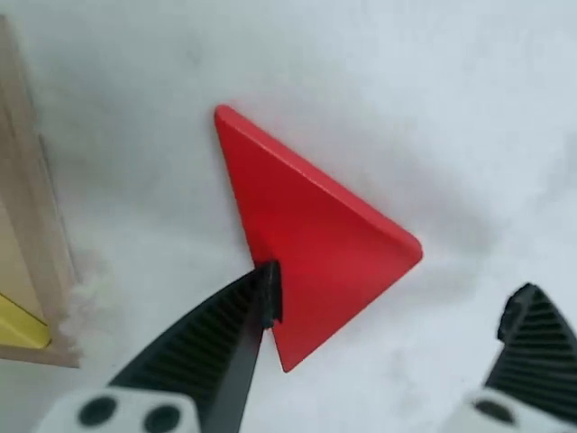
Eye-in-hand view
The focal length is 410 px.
**Question:** Estimate how far the surface at column 60, row 265 lies from the red triangle seen at column 311, row 240 in the physical scene. I need it in cm. Digits only.
**Answer:** 7.9

**Question:** Estimate the camera's range to the red triangle seen at column 311, row 240. I need it in cm. Digits only.
**Answer:** 11.5

**Question:** need distance the surface at column 313, row 63 to the surface at column 479, row 186
I need it in cm. Digits only.
**Answer:** 5.3

**Question:** How far is the surface at column 538, row 124 from me, looking through this camera in cm? Digits only.
**Answer:** 9.7

**Question:** Which is nearer to us in this shot, the surface at column 313, row 63 or the surface at column 90, row 204?
**Answer:** surface at column 313, row 63

**Question:** Is the surface at column 365, row 146 out past 6 cm from the camera? Yes or no?
**Answer:** yes

